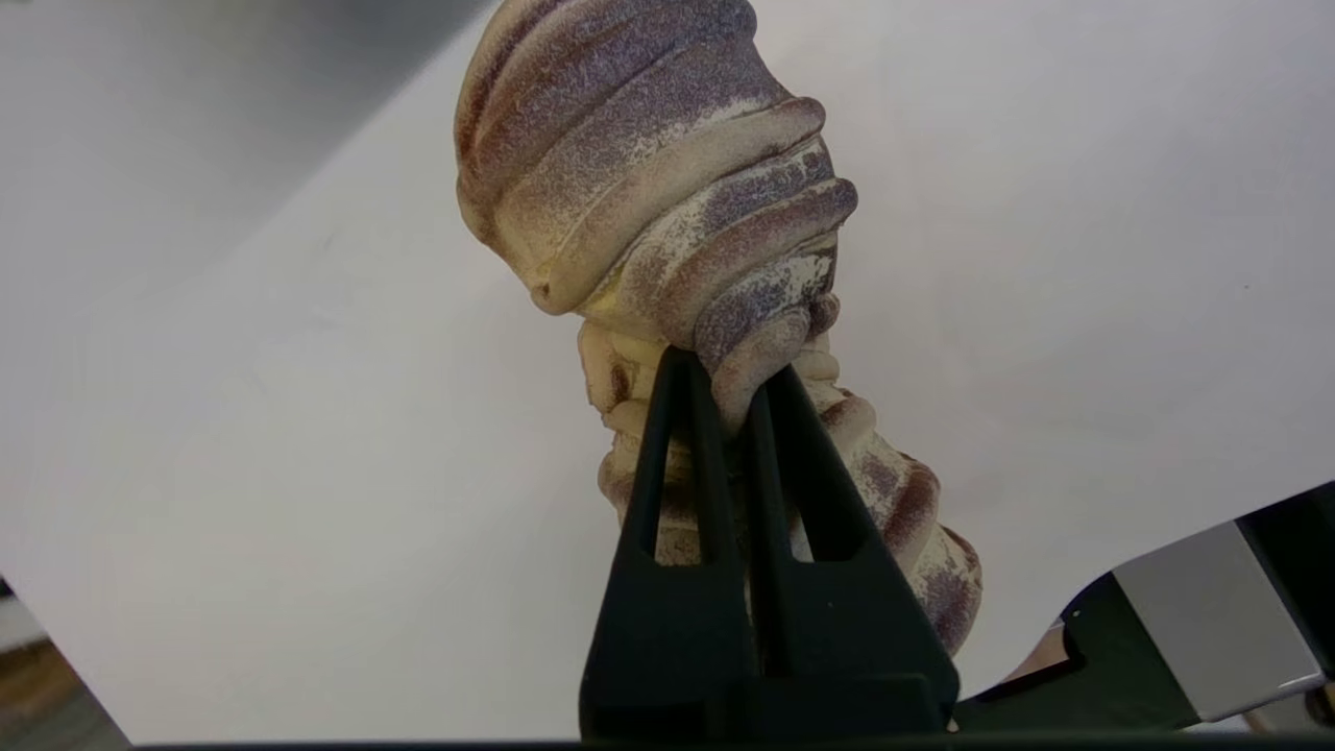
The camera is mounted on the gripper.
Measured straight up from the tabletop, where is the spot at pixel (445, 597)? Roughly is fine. 0.00 meters
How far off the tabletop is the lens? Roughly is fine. 0.22 meters
